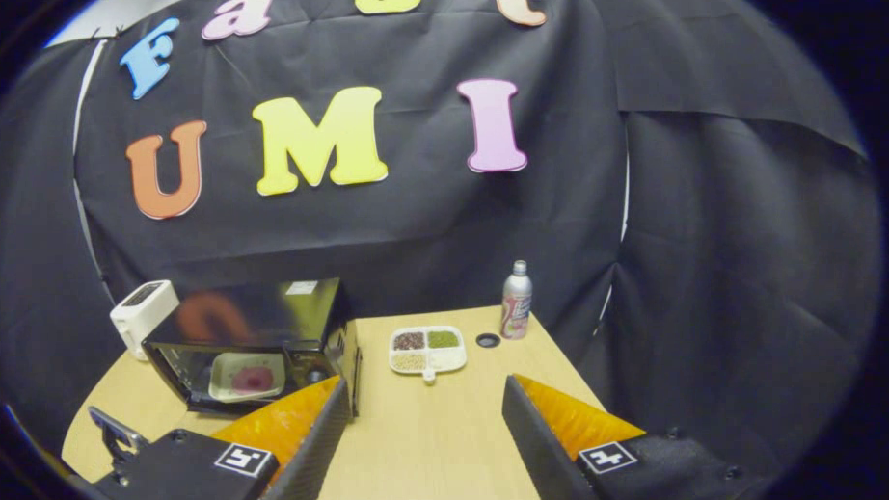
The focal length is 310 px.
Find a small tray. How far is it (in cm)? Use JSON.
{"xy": [415, 358], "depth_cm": 58.0}
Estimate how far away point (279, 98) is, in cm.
61.9
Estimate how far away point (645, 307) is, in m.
0.667
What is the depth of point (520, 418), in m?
0.113
